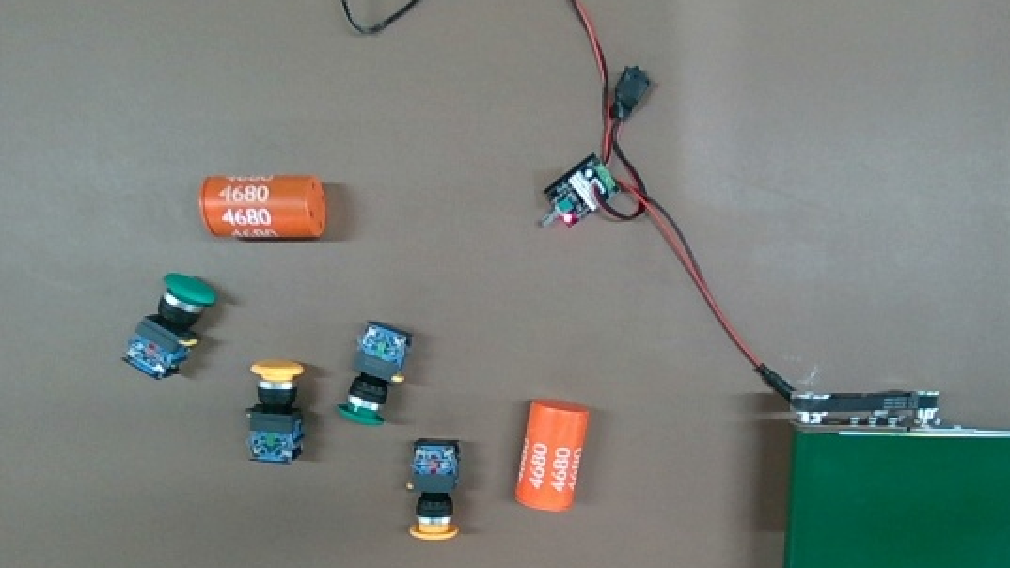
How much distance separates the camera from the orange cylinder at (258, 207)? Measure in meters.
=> I'd say 0.533 m.
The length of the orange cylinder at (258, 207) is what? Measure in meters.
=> It's about 0.088 m long.
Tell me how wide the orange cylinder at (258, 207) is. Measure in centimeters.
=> Roughly 4.4 cm.
